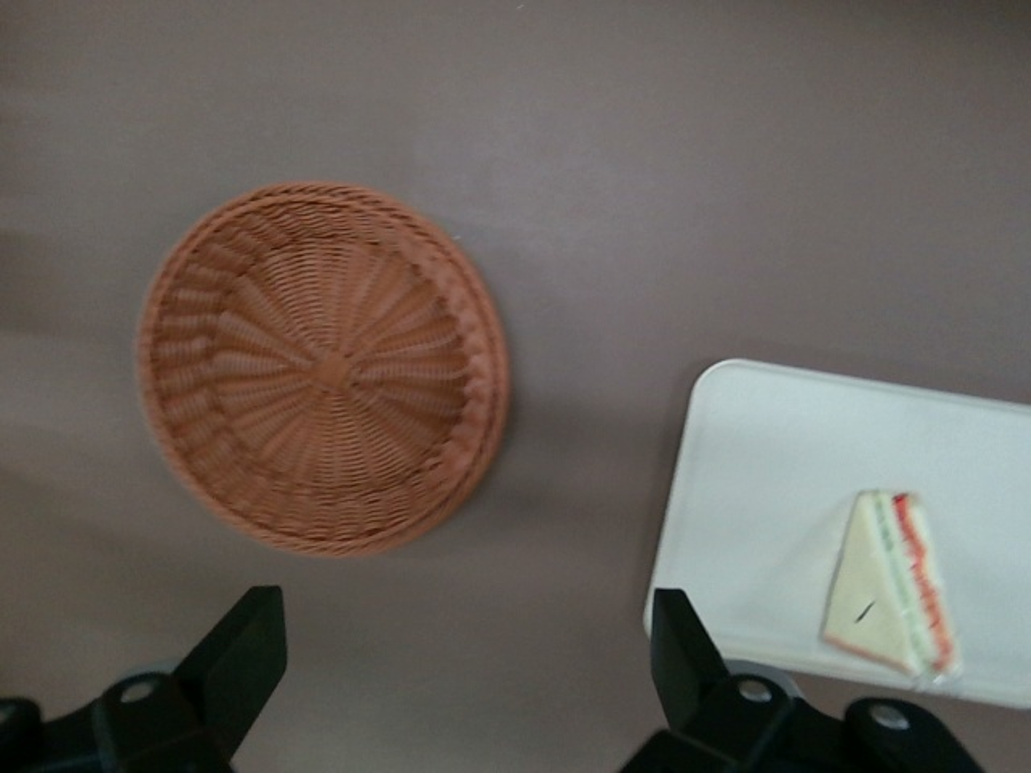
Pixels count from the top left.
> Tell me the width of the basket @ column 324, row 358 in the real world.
about 29.0 centimeters
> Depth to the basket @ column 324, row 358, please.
about 51.9 centimeters
